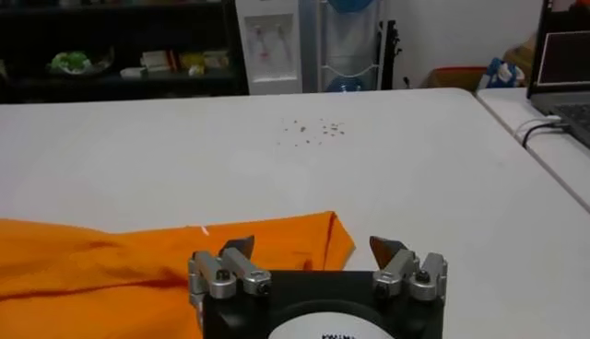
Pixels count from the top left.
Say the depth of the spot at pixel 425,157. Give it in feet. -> 1.5
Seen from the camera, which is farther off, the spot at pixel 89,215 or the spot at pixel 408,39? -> spot at pixel 408,39
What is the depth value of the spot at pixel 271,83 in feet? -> 5.4
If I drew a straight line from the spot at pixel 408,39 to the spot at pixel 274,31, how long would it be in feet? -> 2.9
